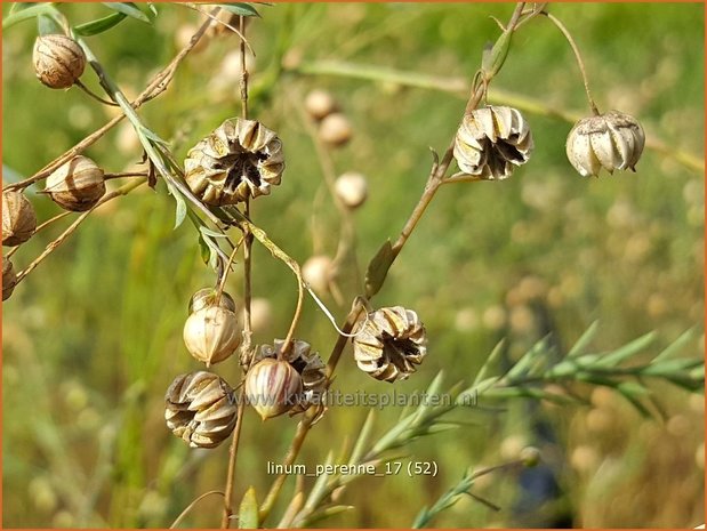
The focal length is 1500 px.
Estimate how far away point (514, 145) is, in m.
0.117
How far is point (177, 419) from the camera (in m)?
0.117
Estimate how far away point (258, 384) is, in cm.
10.8
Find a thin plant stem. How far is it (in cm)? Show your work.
Location: (244, 304)
Endpoints: (227, 527), (241, 16)
Size in the image = √((241 − 227)² + (527 − 16)²) = 511 px
Actual size ≈ 3.8 cm
Depth = focal length × actual size ÷ size in the image = 1500 × 3.8 ÷ 511 = 11.2 cm
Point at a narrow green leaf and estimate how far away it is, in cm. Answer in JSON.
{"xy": [378, 268], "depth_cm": 11.6}
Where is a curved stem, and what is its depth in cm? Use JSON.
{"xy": [577, 56], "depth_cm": 12.5}
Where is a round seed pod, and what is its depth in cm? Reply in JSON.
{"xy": [234, 162], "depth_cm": 11.1}
